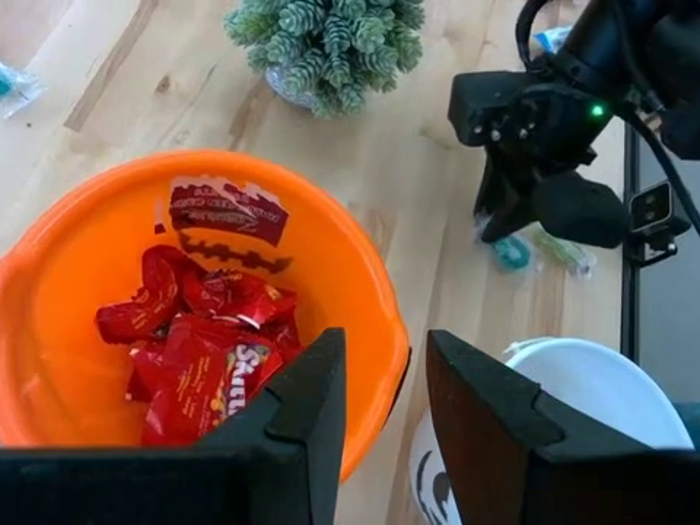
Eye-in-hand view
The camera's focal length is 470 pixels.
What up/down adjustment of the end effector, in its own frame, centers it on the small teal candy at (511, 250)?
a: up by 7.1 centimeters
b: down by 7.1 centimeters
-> b
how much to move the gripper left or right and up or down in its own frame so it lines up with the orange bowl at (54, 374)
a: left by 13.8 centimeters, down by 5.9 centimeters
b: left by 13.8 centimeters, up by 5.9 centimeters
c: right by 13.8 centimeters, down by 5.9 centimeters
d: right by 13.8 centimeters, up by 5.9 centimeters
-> a
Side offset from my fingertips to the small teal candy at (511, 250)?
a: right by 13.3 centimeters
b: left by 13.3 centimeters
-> a
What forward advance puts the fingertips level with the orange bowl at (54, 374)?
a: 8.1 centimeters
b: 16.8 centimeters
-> a
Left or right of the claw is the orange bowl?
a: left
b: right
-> a
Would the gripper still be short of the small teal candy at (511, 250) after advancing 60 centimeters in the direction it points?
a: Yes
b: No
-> b
